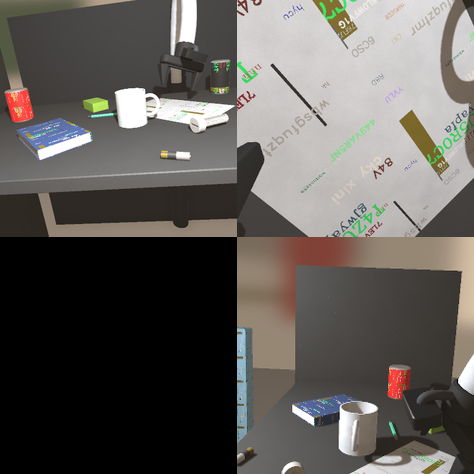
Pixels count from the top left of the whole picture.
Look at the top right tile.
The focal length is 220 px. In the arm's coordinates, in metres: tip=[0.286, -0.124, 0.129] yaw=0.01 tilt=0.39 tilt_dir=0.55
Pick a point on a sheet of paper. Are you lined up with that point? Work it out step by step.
Sheet of paper: pixel (336, 82)
Spot straight below the gripper: (338, 110)
Gap right in the image ≈ 0.000 m
Gap up in the image ≈ 0.021 m
Image right, in the arm's axes = (cos(yaw), sin(yaw)) = (cos(0.01), sin(0.01)) = (1.000, 0.010)
Image up, in the arm's axes = (-sin(yaw), cos(yaw)) = (-0.010, 1.000)
Move = gap right × image right + gap up × image up = 0.000 × (1.000, 0.010) + 0.021 × (-0.010, 1.000) = (0.000, 0.021) m
New position = tip + move = (0.286, -0.124) + (0.000, 0.021) = (0.286, -0.103) m
Length of the move = √(0.000² + 0.021²) = 0.021 m
Lined up (within 0.02 m)? 0.021 ≥ 0.02, so no
